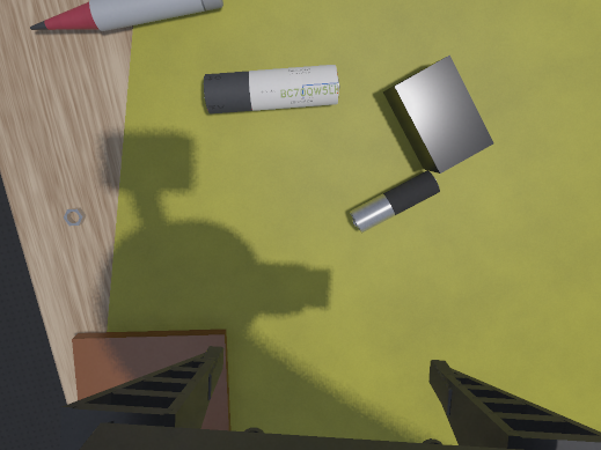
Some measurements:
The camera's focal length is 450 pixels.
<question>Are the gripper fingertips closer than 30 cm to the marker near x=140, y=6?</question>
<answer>Yes.</answer>
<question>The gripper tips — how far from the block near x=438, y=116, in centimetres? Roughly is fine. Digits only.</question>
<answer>14</answer>
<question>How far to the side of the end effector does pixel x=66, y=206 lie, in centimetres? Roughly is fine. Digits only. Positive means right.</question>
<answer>-15</answer>
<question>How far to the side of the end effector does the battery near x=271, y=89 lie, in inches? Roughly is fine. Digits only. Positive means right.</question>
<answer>-1</answer>
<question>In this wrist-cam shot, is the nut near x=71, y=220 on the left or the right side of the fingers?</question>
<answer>left</answer>
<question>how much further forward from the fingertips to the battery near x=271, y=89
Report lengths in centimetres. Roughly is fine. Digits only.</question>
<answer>10</answer>
